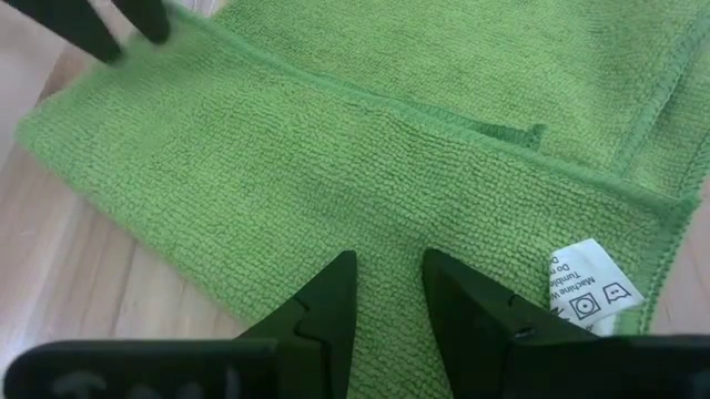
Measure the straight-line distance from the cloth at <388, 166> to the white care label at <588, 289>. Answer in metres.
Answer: 0.070 metres
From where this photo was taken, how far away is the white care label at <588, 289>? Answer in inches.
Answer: 3.9 inches
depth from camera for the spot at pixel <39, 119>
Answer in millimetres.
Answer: 161 millimetres
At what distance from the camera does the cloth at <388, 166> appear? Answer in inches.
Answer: 5.0 inches
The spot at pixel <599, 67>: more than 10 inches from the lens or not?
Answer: No
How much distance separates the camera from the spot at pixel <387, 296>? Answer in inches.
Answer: 4.3 inches
